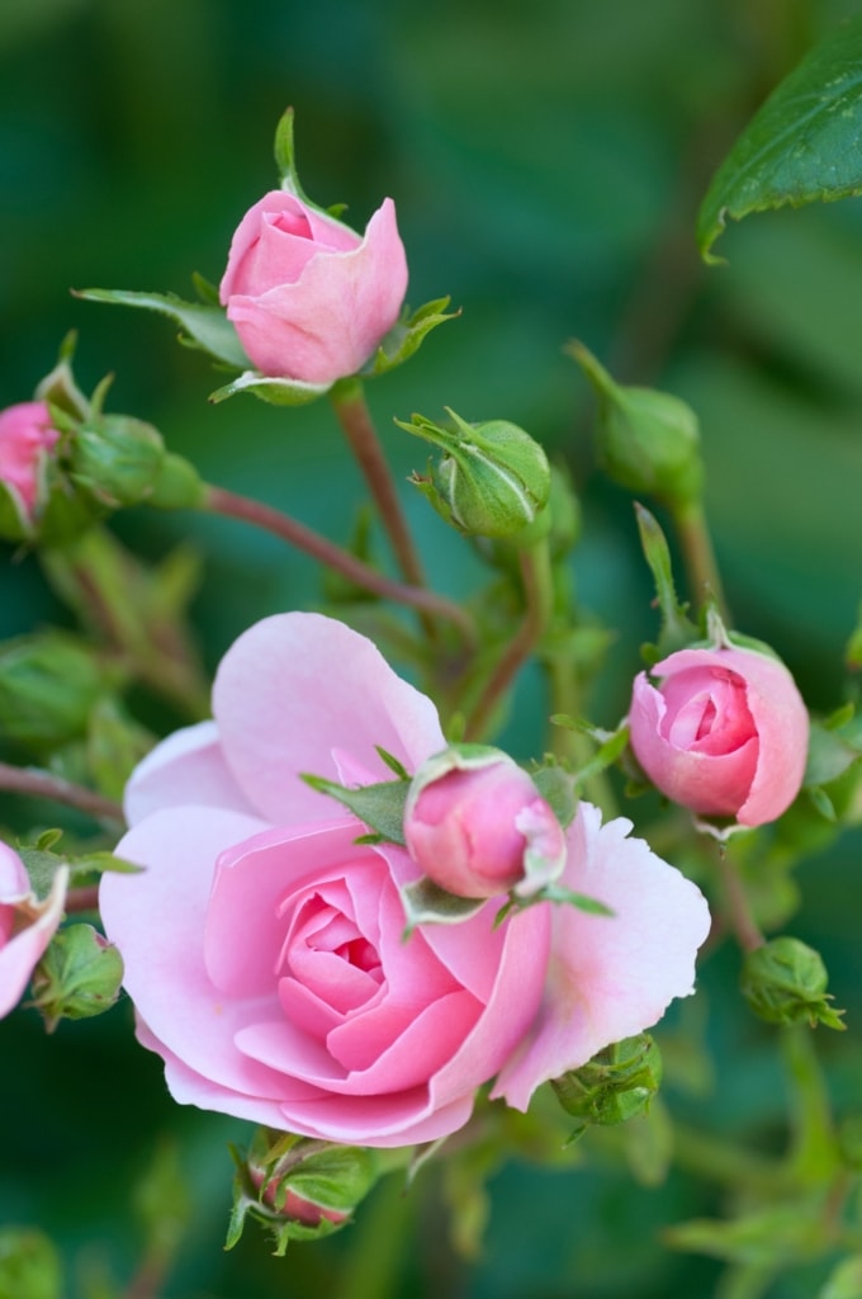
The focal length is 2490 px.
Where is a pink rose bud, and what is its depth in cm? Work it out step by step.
Position in the image: (313, 288)
Endpoints: (227, 263), (398, 312)
Apparent size = √((398 − 227)² + (312 − 263)²) = 178 px
True size ≈ 1.9 cm
Distance = focal length × true size / apparent size = 2490 × 1.9 / 178 = 26.6 cm
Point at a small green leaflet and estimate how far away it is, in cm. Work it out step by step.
Position in the image: (185, 317)
Endpoints: (76, 289), (250, 362)
Apparent size = √((250 − 76)² + (362 − 289)²) = 189 px
True size ≈ 2.1 cm
Distance = focal length × true size / apparent size = 2490 × 2.1 / 189 = 27.7 cm
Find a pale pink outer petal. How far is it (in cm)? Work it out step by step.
Position in the image: (607, 954)
Endpoints: (525, 1106), (652, 853)
Apparent size = √((652 − 525)² + (1106 − 853)²) = 283 px
True size ≈ 2.9 cm
Distance = focal length × true size / apparent size = 2490 × 2.9 / 283 = 25.5 cm
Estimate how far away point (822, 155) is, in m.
0.276
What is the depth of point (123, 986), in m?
0.266
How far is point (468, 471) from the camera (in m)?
0.268
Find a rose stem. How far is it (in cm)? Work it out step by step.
Position in the image: (336, 557)
Endpoints: (207, 490), (474, 628)
Apparent size = √((474 − 207)² + (628 − 490)²) = 301 px
True size ≈ 3.8 cm
Distance = focal length × true size / apparent size = 2490 × 3.8 / 301 = 31.4 cm
